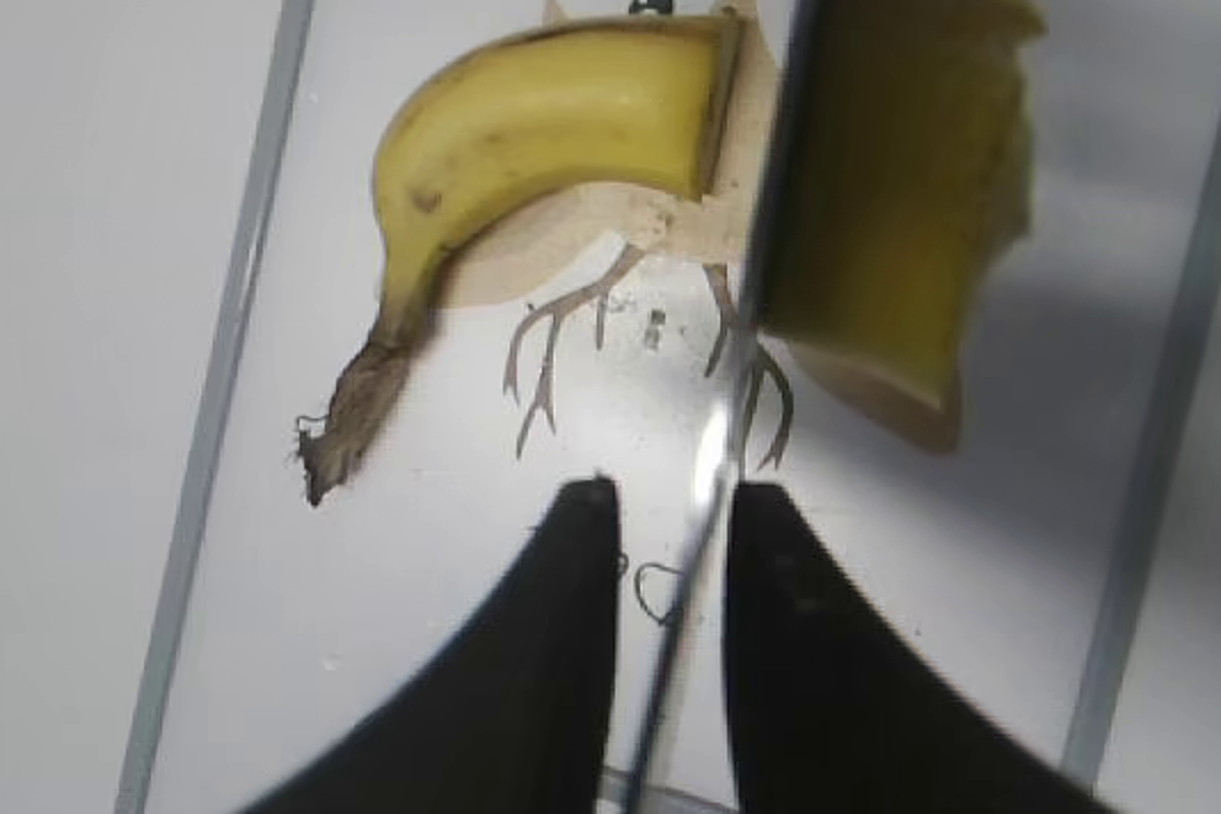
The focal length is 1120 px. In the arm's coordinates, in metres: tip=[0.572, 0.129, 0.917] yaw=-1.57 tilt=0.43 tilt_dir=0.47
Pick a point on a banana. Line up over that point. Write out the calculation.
Banana: pixel (543, 110)
Spot straight below the gripper: (787, 424)
Offset right in the picture ≈ -0.047 m
Offset up in the picture ≈ 0.067 m
Picture right, in the arm's axes = (cos(yaw), sin(yaw)) = (cos(-1.57), sin(-1.57)) = (0.001, -1.000)
Picture up, in the arm's axes = (-sin(yaw), cos(yaw)) = (1.000, 0.001)
Move = offset right × picture right + offset up × picture up = -0.047 × (0.001, -1.000) + 0.067 × (1.000, 0.001) = (0.067, 0.047) m
Goal = tip + move = (0.572, 0.129) + (0.067, 0.047) = (0.639, 0.176) m
Distance to move = √(0.067² + 0.047²) = 0.082 m
Lined up before the move (within 0.02 m)? 0.082 ≥ 0.02, so no
